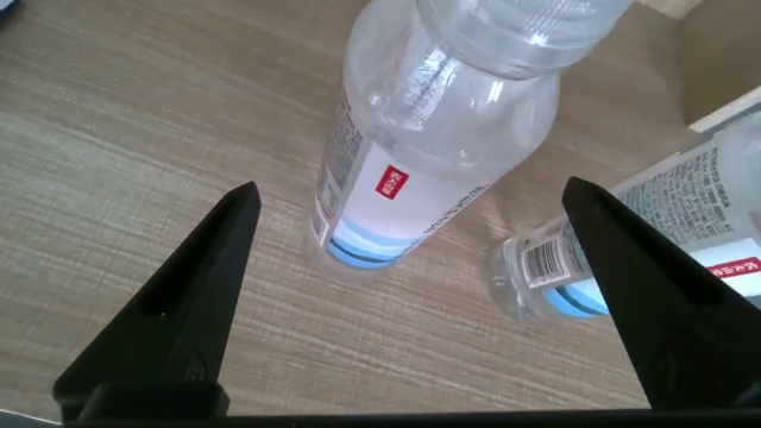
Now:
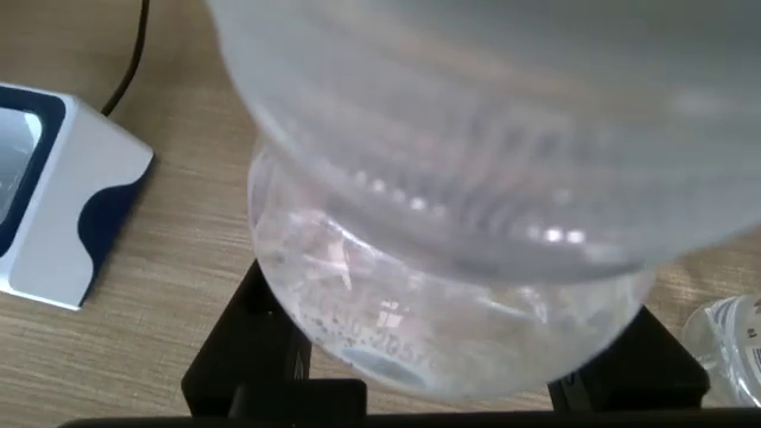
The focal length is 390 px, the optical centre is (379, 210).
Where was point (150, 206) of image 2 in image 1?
[0, 47]
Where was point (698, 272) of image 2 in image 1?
[508, 218]
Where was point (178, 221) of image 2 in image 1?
[37, 72]
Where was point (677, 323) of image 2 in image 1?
[486, 251]
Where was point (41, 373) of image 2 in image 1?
out of view
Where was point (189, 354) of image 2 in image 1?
[20, 206]
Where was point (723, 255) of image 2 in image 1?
[529, 212]
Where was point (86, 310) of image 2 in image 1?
out of view
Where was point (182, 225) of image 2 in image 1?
[41, 77]
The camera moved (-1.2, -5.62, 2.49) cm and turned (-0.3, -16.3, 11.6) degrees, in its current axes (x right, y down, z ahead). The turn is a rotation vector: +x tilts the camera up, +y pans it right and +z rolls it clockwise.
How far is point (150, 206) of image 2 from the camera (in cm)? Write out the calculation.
Same point in image 1: (0, 47)
Lens distortion: small
With the camera's turn undone = (0, 47) rotated by (0.3, 16.3, -11.6) degrees = (153, 131)
Shift in y = 131 − 206 = -75 px
Pixels from centre = 131 − 210 = -79 px
Depth = (focal length × move down − pixels from centre × move ahead) / shift = (390 × (-5.62) − (-79) × 2.49) / (-75) = (-2191.8 − (-196.71)) / (-75) = -1995.09 / (-75) = 26.6 cm
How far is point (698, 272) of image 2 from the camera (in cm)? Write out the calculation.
Same point in image 1: (508, 218)
Lens distortion: small
With the camera's turn undone = (508, 218) rotated by (0.3, 16.3, -11.6) degrees = (646, 175)
Shift in y = 175 − 272 = -97 px
Pixels from centre = 175 − 210 = -35 px
Depth = (focal length × move down − pixels from centre × move ahead) / shift = (390 × (-5.62) − (-35) × 2.49) / (-97) = (-2191.8 − (-87.15)) / (-97) = -2104.65 / (-97) = 21.7 cm
